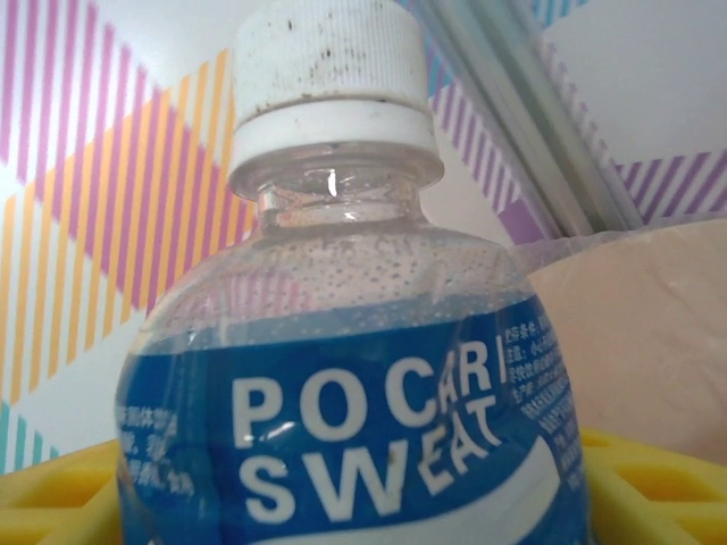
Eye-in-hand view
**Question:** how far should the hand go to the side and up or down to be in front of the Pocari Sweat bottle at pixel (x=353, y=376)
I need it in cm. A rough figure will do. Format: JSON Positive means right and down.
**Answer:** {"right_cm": 0, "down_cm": -4}

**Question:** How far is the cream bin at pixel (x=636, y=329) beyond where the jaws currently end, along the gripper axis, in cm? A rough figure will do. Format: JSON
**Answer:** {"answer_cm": 19}

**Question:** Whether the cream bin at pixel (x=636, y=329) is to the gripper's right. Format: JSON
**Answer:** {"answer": true}

